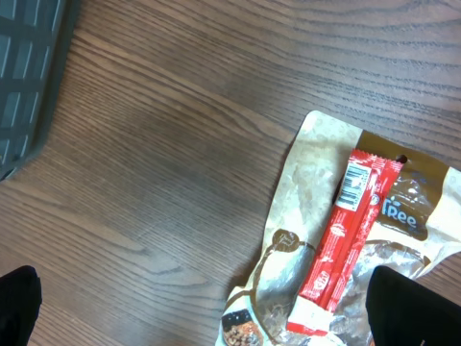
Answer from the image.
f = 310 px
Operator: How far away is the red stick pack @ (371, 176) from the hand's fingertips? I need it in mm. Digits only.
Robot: 174
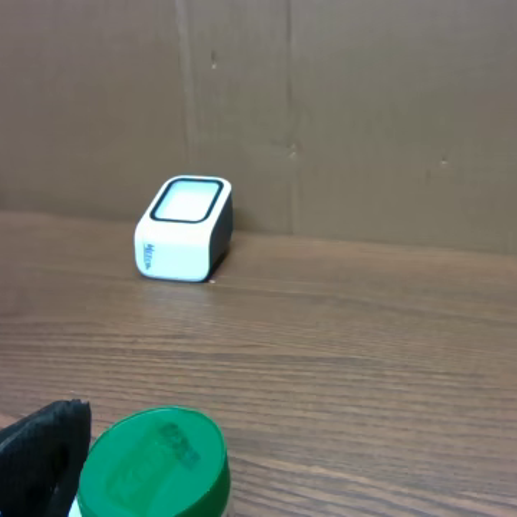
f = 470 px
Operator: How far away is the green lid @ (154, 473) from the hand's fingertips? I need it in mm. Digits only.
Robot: 143
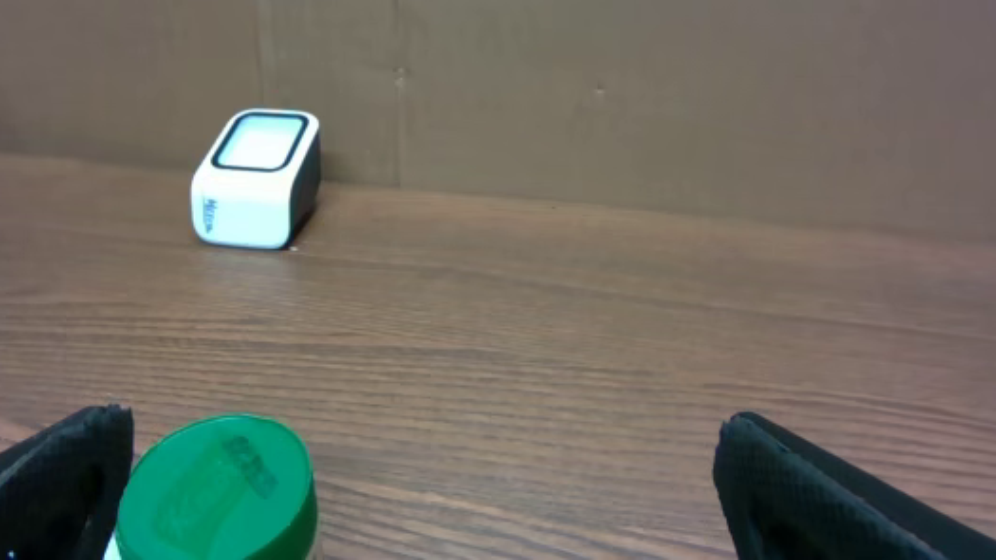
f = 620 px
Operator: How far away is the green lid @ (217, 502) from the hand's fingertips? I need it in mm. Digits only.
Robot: 143
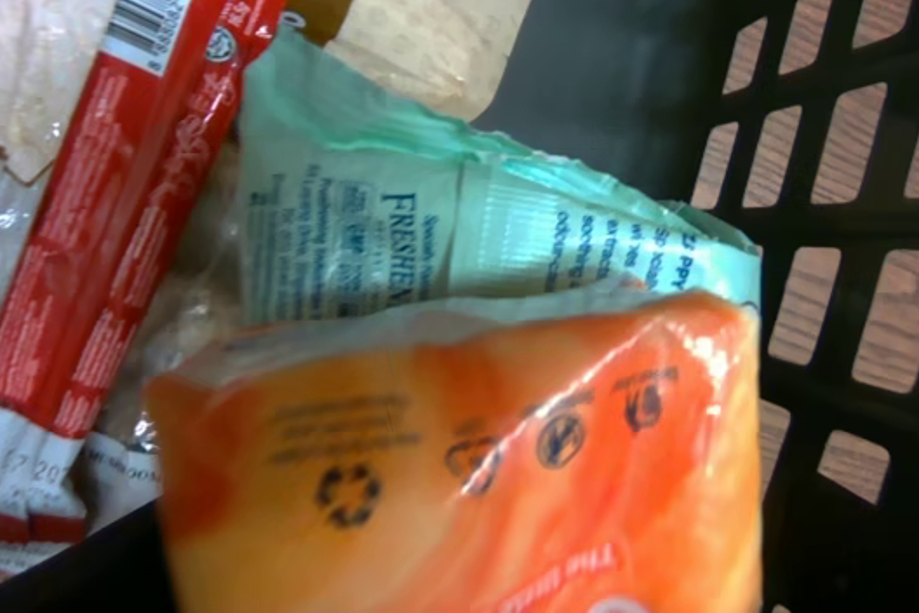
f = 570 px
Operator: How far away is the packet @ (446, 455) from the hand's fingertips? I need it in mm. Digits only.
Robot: 53
